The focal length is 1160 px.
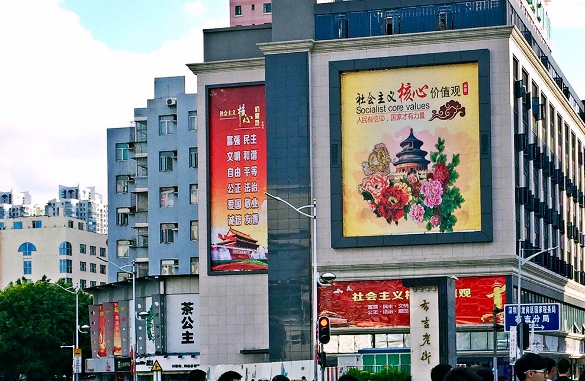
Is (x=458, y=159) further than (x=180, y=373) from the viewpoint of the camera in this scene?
No

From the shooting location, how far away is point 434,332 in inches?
2478

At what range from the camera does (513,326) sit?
52626mm

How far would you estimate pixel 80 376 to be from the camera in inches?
3224

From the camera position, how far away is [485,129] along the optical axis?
64656 millimetres

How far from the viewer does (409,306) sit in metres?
64.6

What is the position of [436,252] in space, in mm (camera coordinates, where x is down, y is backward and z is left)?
(3459, -65422, -8117)

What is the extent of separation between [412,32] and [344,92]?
5.20m

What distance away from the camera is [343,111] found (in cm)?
6793

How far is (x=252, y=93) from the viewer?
73644 mm

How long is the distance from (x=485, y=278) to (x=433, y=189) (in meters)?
5.81

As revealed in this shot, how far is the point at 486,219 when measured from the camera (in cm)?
6428

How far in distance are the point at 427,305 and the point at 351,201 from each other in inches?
309

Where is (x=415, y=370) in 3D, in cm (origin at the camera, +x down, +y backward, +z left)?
(966, -6218, -661)

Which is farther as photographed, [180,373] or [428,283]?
[180,373]

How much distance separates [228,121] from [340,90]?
914 centimetres

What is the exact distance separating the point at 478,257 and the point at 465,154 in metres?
5.83

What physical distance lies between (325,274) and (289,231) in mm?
11558

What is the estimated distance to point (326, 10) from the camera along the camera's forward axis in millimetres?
70522

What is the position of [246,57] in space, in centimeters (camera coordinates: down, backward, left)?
(-832, -7493, 277)

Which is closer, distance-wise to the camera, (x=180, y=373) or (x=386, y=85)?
(x=386, y=85)
